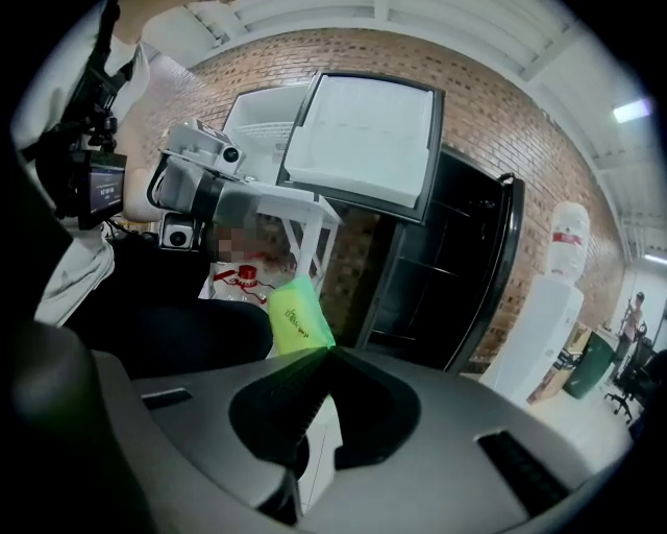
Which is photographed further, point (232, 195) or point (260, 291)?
point (260, 291)

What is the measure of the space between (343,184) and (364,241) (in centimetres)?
46.9

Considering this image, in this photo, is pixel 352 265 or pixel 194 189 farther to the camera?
pixel 352 265

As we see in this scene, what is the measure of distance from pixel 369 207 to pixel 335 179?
0.355 feet

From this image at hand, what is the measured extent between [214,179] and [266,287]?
529mm

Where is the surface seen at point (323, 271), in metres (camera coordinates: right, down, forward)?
(-0.040, 0.029, 0.744)

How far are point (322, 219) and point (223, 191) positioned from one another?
0.289m

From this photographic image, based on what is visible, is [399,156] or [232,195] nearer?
[232,195]

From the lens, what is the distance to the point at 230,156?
0.127 meters

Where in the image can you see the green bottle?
(298, 317)

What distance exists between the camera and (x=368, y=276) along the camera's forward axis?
0.832m

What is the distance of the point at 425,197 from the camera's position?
0.347 meters

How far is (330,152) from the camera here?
1.239 ft

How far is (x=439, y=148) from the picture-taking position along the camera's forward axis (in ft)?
1.036

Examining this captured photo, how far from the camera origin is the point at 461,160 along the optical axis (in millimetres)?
349

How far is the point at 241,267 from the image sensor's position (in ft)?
1.627

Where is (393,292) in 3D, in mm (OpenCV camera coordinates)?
(303, 133, 750)

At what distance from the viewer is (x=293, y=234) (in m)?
0.473
